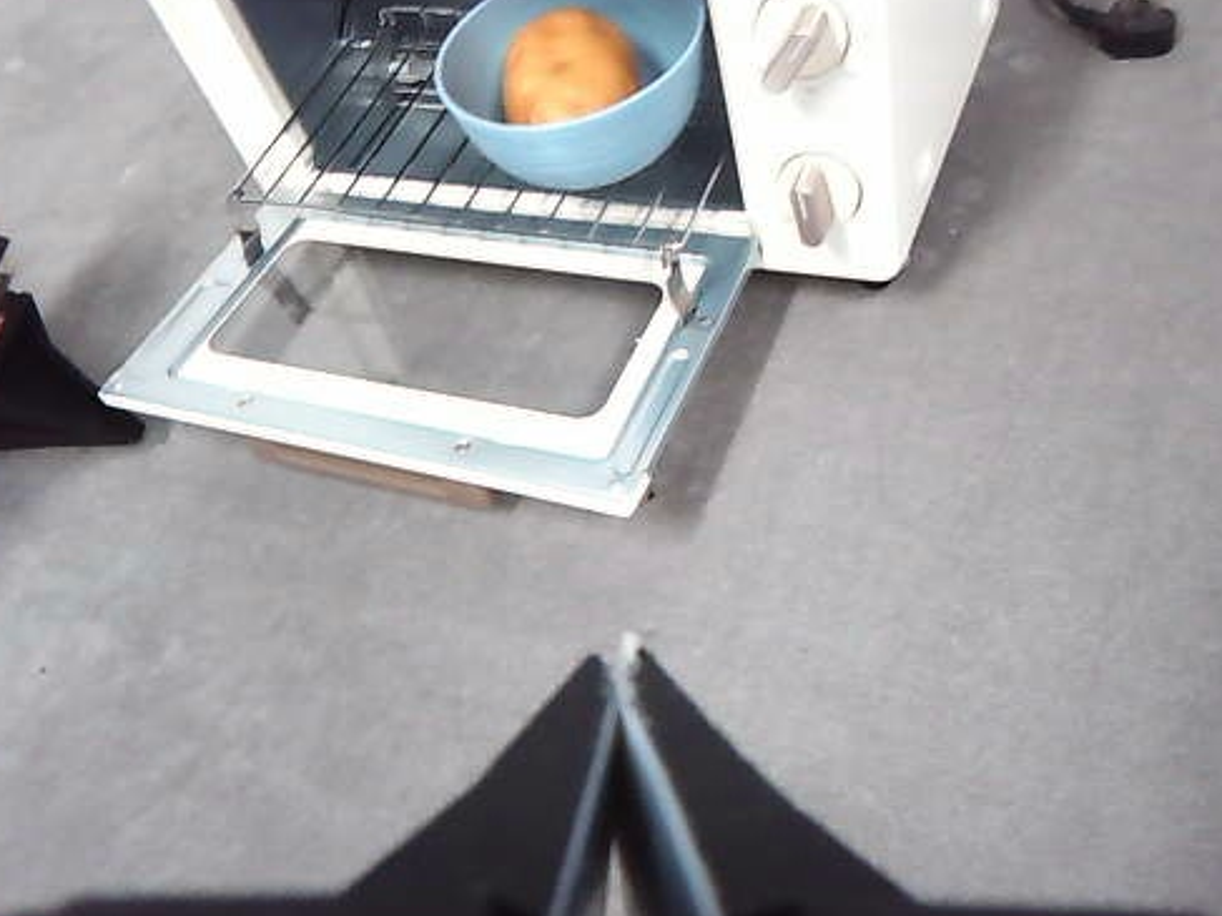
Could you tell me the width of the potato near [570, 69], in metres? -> 0.056 metres
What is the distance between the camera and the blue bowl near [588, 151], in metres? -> 0.474 metres
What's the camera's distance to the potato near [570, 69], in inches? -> 18.6 inches
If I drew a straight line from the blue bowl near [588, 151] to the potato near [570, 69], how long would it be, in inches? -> 1.4 inches
